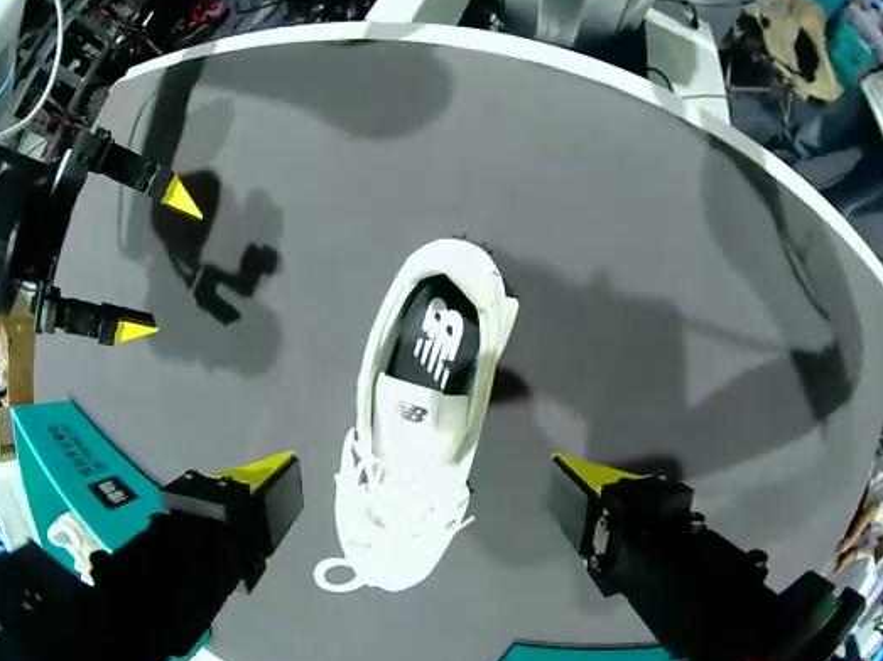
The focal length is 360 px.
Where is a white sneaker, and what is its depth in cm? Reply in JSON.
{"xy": [439, 333], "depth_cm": 25.1}
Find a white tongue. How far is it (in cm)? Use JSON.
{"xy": [421, 424], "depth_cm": 20.2}
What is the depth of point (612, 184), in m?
0.28
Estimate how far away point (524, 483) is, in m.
0.29
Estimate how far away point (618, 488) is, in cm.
7.2
